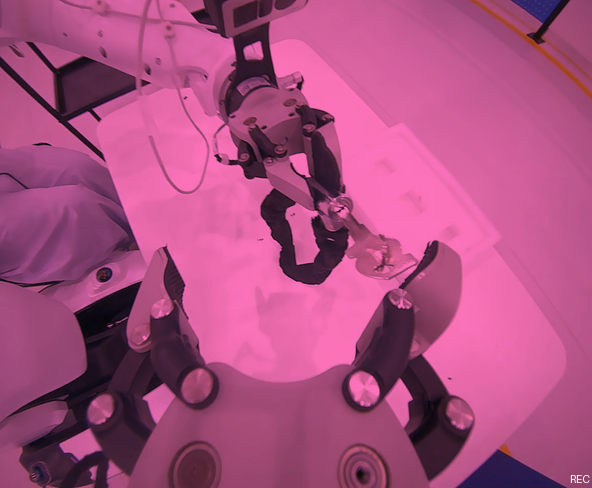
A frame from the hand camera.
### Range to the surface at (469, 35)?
Estimated at 146.2 centimetres.

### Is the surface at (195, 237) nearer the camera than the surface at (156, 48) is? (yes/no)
no

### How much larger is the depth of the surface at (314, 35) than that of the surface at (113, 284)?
77.3 centimetres, approximately.

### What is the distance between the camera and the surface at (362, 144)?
45.3 centimetres from the camera.

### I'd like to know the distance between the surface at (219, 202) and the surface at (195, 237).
I get 8.5 centimetres.

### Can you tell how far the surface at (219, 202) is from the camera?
44.8 centimetres or so.

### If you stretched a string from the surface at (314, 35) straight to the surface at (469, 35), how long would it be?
Roughly 121.4 centimetres in a straight line.

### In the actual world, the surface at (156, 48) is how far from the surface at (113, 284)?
Roughly 65.6 centimetres.

